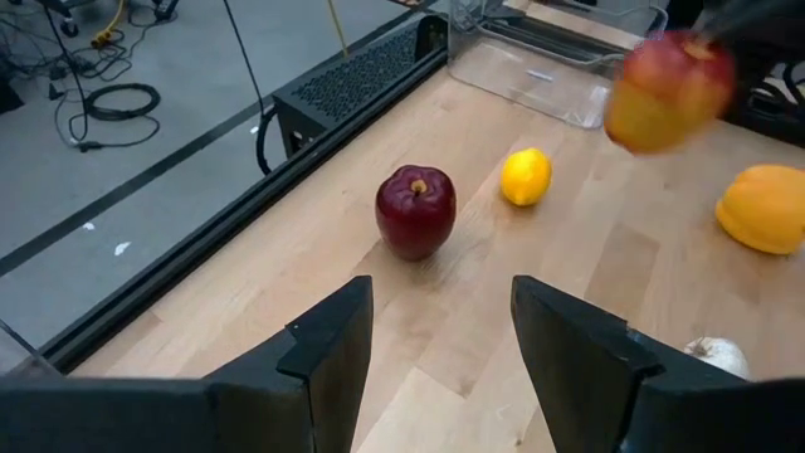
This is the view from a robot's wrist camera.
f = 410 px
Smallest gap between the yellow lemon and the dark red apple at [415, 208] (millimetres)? 91 mm
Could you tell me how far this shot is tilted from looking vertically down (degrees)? 39 degrees
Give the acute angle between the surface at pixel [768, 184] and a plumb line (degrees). 66 degrees
